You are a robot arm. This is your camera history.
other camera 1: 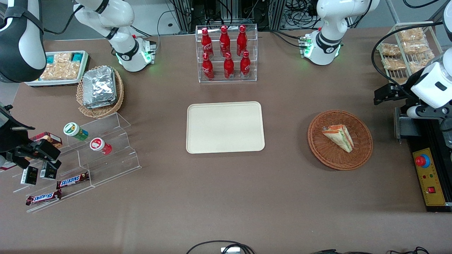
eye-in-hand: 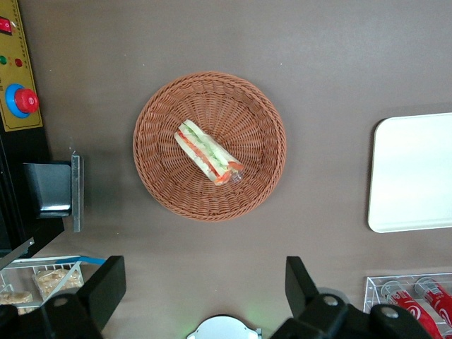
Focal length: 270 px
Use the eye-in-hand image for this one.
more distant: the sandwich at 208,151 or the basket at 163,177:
the basket
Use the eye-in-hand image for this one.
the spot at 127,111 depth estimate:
55.8 centimetres
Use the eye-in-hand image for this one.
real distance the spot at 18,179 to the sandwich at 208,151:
33.7 centimetres
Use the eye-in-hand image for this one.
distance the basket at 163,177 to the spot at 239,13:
35.2 centimetres
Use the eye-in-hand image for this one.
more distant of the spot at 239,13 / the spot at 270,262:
the spot at 270,262
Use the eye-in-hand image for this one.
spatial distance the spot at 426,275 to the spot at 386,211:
22.3 centimetres
